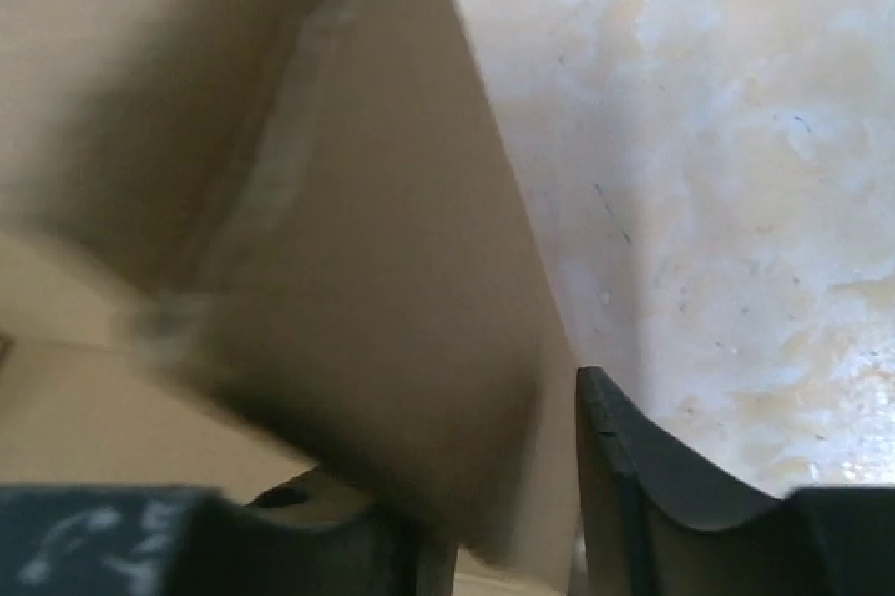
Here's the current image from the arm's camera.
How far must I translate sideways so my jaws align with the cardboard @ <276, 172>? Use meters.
0.020 m left.
